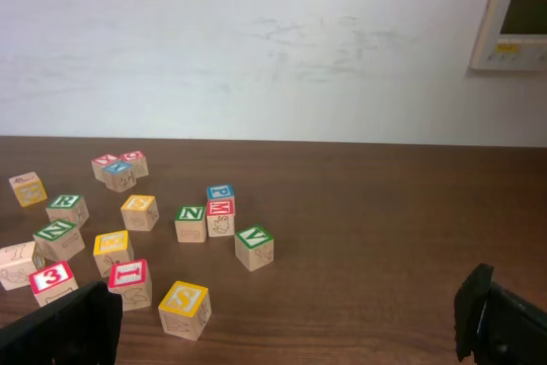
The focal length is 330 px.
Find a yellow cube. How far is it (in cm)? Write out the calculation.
Location: (25, 183)
Edge pixels: (23, 174), (33, 203)
Size in pixels = √((33 - 23)² + (203 - 174)²) = 31 px
Physical size ≈ 4.0 cm
Depth = focal length × physical size / size in pixels = 330 × 4.0 / 31 = 42.6 cm
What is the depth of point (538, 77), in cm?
56.3
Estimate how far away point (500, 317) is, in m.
0.076
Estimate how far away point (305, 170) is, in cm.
52.7
